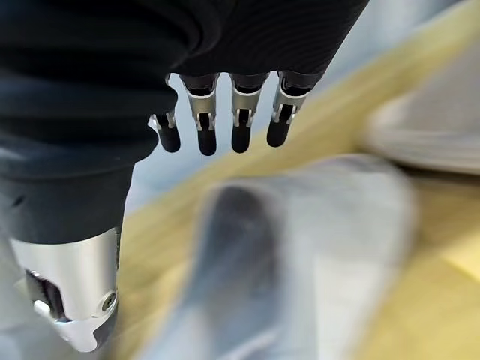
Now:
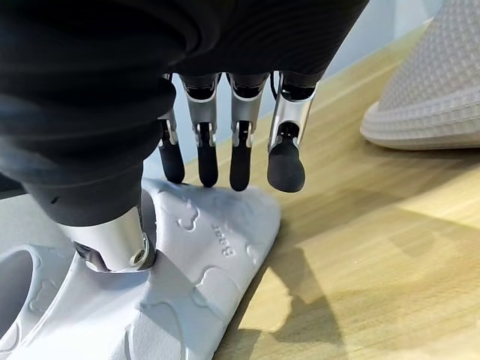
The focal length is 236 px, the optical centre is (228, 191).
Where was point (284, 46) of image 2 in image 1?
on the gripper
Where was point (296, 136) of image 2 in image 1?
moved
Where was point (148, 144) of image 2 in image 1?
on the gripper
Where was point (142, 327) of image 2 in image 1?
out of view
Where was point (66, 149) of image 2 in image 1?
on the gripper
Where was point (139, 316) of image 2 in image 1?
out of view
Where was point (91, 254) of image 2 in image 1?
on the gripper
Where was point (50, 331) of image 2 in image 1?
out of view
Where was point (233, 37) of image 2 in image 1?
on the gripper
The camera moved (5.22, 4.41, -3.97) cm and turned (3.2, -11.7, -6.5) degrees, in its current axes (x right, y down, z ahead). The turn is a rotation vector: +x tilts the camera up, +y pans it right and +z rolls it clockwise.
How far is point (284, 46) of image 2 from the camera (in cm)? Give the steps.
Same point in image 1: it moves with the camera, so can't triangulate
Estimated depth ~ 6.9 cm
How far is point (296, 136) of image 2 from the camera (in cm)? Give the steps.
Same point in image 1: it moved, so can't triangulate
Estimated depth ~ 12.6 cm
